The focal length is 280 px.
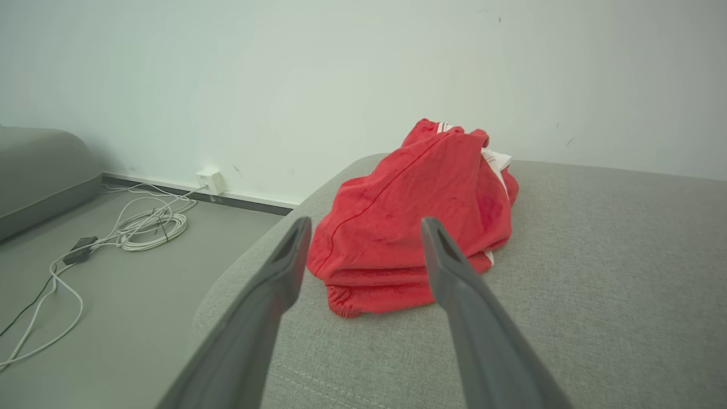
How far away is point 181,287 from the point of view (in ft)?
2.620

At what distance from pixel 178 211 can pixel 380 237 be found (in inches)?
49.26

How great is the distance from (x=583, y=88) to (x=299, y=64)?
0.655m

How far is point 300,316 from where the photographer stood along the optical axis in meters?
0.259

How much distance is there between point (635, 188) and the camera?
0.364 metres

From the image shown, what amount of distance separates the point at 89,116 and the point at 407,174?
1.632 meters

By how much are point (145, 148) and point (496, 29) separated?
1332 mm

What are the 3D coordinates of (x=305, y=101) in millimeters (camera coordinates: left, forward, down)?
(167, 773, -328)

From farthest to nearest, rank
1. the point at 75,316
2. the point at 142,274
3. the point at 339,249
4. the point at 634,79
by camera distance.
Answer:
the point at 142,274 → the point at 75,316 → the point at 634,79 → the point at 339,249

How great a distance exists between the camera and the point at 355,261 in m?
0.230

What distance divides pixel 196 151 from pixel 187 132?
0.074m

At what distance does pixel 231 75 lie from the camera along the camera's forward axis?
0.814 m

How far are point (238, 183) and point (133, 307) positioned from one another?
514 millimetres

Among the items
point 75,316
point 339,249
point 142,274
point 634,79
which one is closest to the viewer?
point 339,249

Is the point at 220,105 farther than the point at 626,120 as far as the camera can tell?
Yes

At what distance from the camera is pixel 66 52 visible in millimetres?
1016

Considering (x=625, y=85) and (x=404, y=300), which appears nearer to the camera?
(x=404, y=300)

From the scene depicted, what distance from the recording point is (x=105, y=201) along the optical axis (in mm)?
1253

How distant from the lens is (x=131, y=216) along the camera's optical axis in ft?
3.636

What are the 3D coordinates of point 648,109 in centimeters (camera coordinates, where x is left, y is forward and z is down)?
(-55.0, 50.9, -20.9)

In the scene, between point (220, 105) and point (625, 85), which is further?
point (220, 105)

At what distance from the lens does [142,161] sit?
46.63 inches

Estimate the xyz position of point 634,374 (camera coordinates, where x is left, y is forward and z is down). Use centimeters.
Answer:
(-19.2, 18.7, 11.3)
